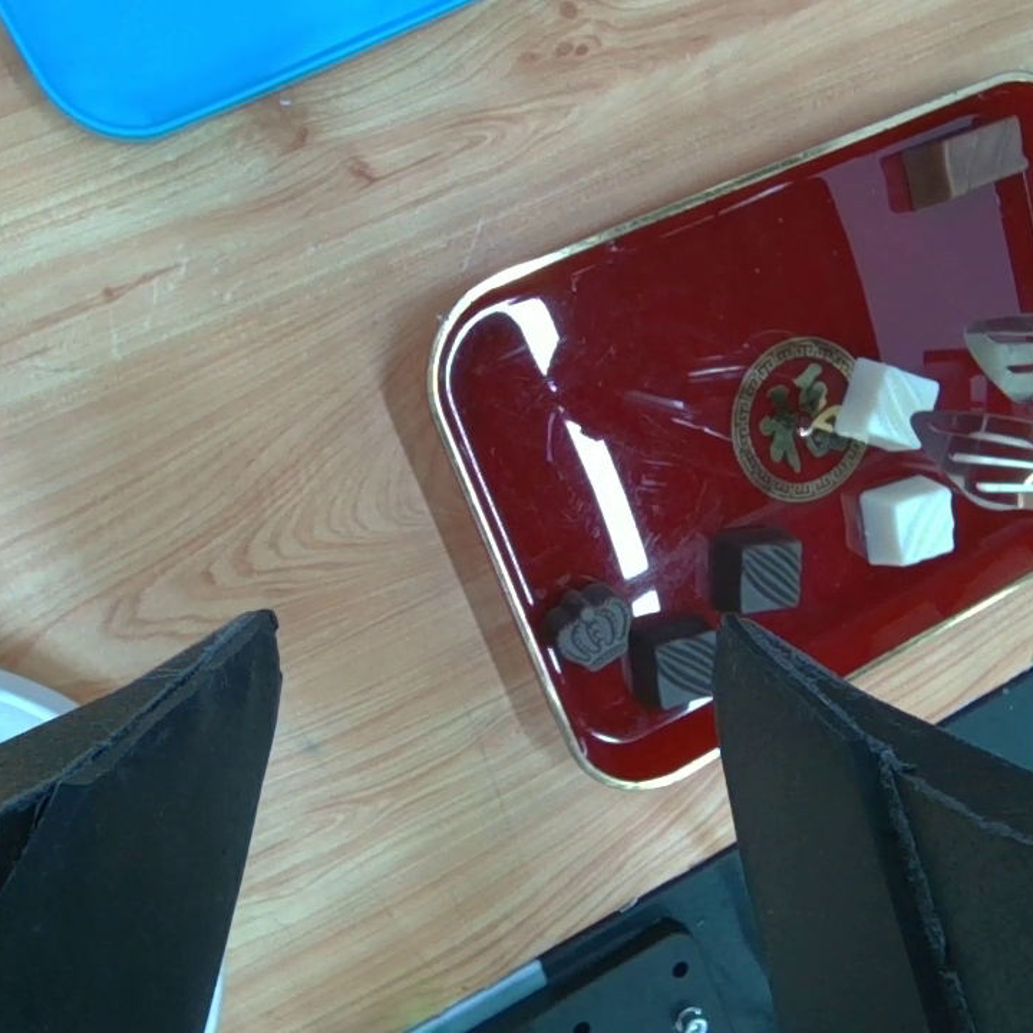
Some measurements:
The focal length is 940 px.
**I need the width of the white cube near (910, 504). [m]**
Around 0.030 m

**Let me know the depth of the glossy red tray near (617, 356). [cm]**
Around 29.0 cm

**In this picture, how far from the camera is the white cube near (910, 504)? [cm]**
Around 31.4 cm

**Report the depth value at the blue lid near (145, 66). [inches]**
Around 9.3 in

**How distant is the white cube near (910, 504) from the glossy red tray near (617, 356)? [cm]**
Around 11.4 cm

